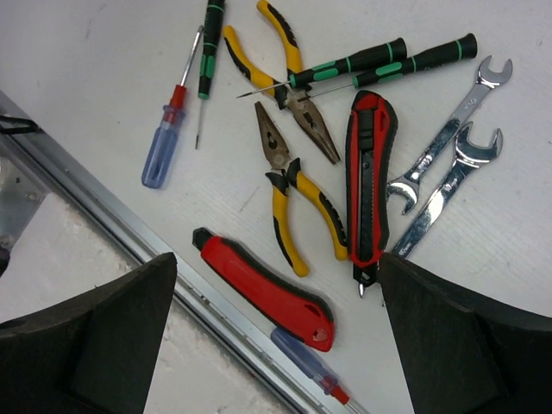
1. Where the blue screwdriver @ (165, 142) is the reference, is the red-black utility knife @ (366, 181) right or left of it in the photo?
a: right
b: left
a: right
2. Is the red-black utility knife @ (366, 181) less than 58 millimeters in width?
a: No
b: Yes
b: Yes
